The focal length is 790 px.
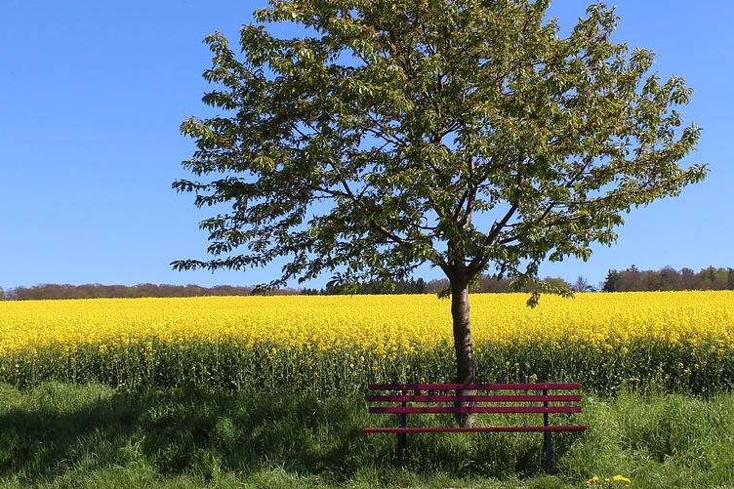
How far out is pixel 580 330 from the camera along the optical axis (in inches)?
653

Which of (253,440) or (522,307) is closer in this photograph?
(253,440)

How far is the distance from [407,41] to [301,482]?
6.18 m

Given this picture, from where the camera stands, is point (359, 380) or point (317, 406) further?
point (359, 380)

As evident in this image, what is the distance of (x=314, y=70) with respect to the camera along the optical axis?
10847 millimetres

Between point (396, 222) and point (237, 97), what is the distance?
3.11m

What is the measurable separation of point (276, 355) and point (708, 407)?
944 cm

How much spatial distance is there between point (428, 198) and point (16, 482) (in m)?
6.60

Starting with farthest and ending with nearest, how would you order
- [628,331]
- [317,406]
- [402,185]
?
[628,331] → [317,406] → [402,185]

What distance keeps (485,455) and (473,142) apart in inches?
164

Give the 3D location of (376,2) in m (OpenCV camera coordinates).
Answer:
(0.13, -3.49, 11.19)

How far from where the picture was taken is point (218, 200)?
39.5 feet

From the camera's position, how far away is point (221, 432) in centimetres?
1161

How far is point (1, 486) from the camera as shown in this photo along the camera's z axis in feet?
36.4

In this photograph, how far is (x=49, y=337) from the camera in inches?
831

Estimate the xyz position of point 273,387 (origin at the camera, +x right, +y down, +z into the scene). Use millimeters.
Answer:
(-1976, 3052, 17572)

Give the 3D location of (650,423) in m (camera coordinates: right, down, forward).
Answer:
(4.01, 2.52, 11.01)

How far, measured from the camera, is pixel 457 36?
1083cm

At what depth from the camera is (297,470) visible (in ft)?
35.2

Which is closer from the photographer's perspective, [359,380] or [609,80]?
[609,80]

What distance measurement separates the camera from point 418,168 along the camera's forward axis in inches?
417

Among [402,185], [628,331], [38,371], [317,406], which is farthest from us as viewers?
[38,371]

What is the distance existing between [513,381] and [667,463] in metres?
6.65
